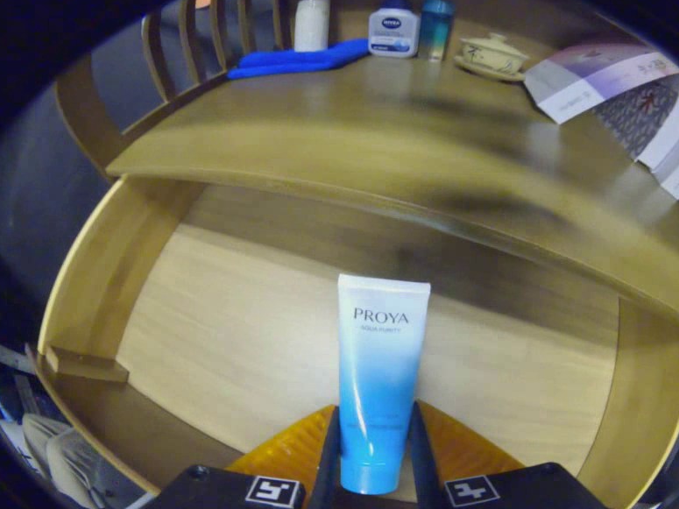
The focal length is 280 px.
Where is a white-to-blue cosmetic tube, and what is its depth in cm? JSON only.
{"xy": [378, 371], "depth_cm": 11.8}
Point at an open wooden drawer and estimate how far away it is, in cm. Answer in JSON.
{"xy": [222, 327], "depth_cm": 20.5}
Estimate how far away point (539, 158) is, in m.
0.140
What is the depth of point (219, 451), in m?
0.164
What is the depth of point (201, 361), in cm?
19.5
